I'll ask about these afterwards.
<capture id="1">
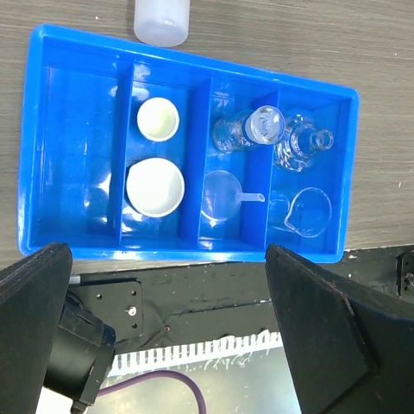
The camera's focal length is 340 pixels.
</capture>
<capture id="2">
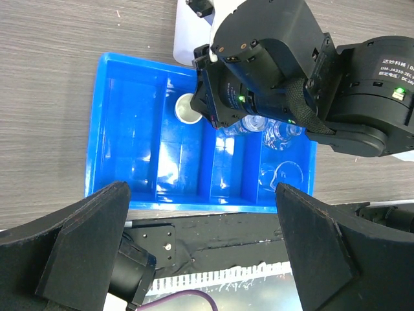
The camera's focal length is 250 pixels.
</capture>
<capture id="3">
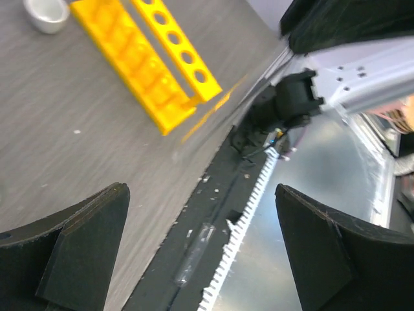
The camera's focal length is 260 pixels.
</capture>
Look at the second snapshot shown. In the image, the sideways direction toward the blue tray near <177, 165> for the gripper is left.
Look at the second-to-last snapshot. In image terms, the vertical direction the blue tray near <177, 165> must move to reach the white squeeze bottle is up.
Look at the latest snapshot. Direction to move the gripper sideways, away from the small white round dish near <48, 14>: right.
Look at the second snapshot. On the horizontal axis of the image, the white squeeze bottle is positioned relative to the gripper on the left.
